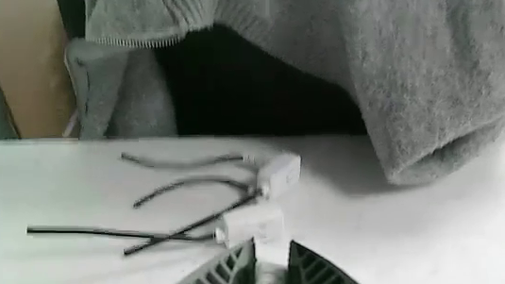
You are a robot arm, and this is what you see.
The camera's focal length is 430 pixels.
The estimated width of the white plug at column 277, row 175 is 33 millimeters.
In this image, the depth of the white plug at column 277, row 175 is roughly 394 millimeters.
